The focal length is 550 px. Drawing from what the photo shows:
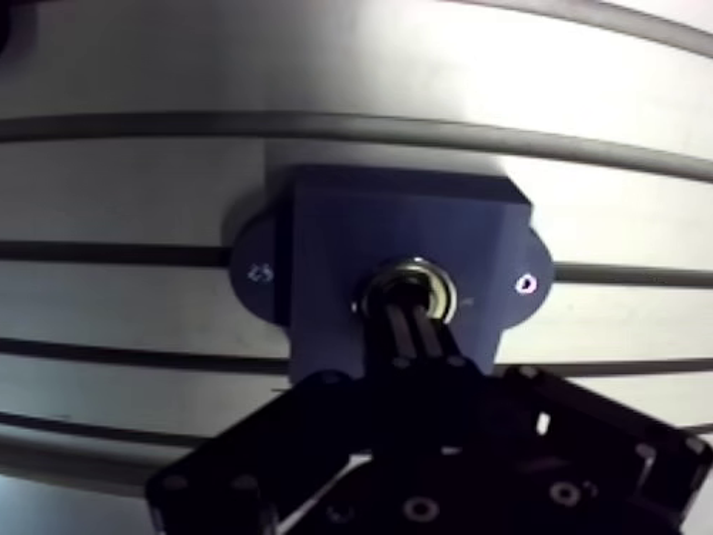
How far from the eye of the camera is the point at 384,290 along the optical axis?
17.2 cm

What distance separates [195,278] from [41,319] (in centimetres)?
7.4

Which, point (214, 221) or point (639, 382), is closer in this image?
point (214, 221)

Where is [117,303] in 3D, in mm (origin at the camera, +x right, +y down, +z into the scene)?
(-94, 14, 201)

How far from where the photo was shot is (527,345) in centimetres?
22.4

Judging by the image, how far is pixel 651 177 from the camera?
0.189 metres

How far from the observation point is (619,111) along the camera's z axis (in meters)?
0.176

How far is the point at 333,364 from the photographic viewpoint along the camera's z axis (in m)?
0.187

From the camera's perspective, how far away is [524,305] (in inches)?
7.83

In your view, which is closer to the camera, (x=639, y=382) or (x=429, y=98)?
(x=429, y=98)

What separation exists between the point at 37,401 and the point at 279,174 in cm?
16.5

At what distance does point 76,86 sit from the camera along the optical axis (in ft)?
0.520

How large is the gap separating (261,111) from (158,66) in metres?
0.038

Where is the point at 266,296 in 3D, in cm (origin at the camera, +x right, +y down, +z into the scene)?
(-3.1, 1.0, 19.0)

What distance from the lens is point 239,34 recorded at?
157 millimetres

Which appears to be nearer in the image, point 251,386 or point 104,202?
point 104,202

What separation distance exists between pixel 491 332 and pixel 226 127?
0.115 meters
